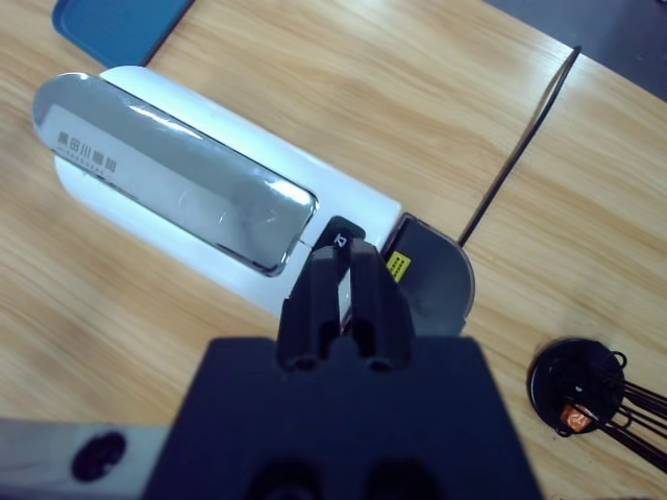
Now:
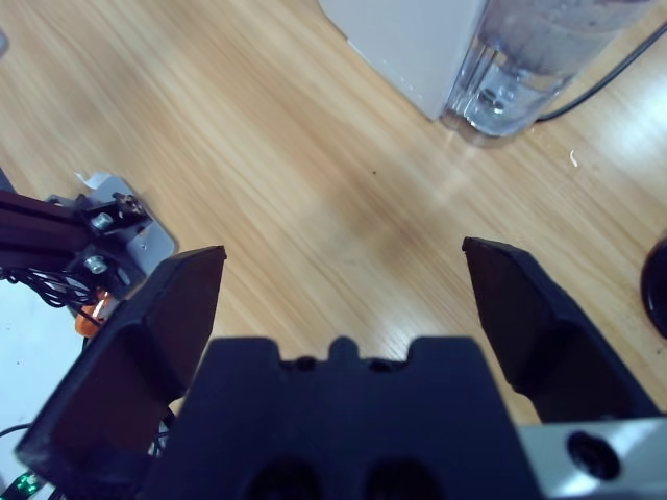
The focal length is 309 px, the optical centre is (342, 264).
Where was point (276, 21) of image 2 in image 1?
hidden
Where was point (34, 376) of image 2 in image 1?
out of view
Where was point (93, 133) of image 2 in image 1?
[69, 391]
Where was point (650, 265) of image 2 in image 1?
[530, 380]
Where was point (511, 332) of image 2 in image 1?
on the gripper
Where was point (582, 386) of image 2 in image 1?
on the gripper
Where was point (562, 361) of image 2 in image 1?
on the gripper
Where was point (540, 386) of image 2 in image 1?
on the gripper
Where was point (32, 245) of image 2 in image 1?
out of view
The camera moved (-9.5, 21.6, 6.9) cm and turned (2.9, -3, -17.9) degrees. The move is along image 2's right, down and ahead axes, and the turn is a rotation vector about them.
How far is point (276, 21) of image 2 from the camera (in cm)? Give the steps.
In image 1: hidden, so can't triangulate
Depth by eye ≈ 32.9 cm
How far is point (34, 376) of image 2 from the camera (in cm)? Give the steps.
In image 1: out of view, so can't triangulate
Depth by eye ≈ 32.0 cm
